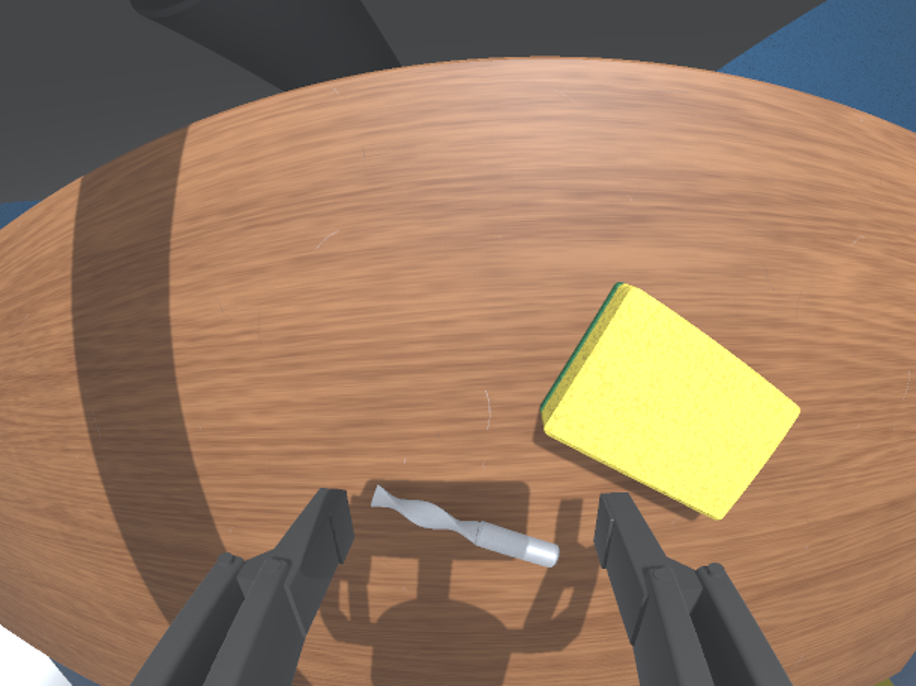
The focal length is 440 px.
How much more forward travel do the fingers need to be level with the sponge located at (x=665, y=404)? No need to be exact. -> About 24 mm
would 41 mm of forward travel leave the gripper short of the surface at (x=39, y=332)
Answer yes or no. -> Yes
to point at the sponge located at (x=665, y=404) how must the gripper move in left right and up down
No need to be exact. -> 71 mm to the right, then 31 mm up
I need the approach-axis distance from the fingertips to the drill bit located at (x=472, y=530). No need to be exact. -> About 42 mm
